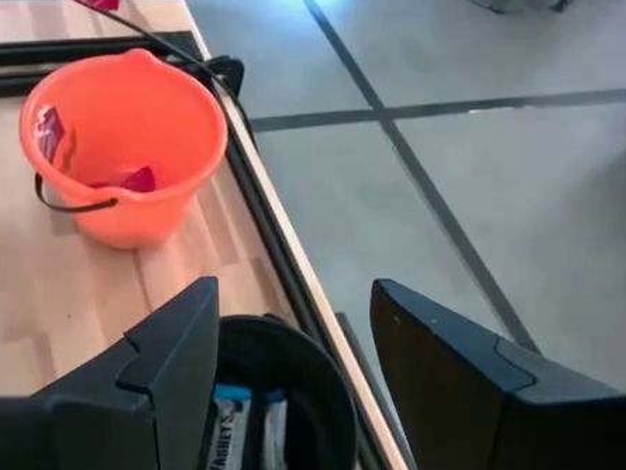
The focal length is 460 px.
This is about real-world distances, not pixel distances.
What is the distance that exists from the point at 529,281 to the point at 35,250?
1.77 m

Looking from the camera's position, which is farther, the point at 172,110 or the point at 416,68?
the point at 416,68

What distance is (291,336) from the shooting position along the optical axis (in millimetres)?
350

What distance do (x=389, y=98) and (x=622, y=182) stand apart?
121.8 centimetres

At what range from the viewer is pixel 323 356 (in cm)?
34.1

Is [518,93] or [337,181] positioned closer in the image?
[337,181]

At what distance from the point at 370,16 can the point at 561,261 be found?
1585mm

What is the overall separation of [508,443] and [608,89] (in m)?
3.35

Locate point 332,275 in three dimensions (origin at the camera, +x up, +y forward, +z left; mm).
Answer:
(-133, 1526, -58)

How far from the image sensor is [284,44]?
214.6cm

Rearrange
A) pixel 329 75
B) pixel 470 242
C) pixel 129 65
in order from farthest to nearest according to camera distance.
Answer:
pixel 329 75, pixel 470 242, pixel 129 65

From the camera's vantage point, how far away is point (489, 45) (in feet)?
8.94

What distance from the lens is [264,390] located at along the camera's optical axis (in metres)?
0.41

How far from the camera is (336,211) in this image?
5.530 ft

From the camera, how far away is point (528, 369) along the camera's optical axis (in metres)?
0.07

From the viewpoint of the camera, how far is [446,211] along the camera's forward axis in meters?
1.88

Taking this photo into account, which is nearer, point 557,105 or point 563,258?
point 563,258

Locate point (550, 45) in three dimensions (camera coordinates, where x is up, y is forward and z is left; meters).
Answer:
(1.156, 2.925, -1.442)

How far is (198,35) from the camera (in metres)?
0.65

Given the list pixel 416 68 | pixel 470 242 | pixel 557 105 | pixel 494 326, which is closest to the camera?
pixel 494 326

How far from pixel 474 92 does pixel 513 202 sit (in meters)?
0.70

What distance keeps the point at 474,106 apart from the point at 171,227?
2.20m

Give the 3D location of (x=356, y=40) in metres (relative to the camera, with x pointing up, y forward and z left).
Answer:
(0.994, 2.354, -0.215)
